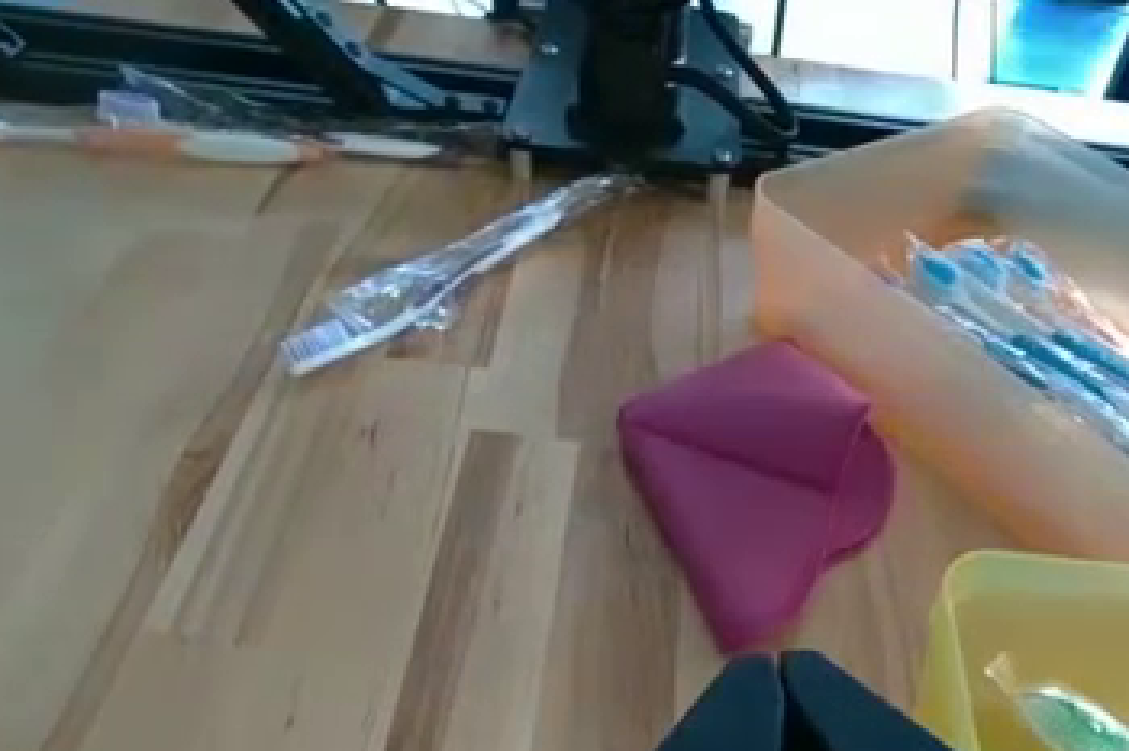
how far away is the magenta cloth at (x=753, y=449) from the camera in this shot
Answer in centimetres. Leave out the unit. 40.7
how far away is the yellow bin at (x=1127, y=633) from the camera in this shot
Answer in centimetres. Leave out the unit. 32.0
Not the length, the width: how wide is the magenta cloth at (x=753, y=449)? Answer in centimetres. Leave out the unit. 9.0
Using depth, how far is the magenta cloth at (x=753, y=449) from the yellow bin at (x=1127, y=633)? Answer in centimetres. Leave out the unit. 15.3
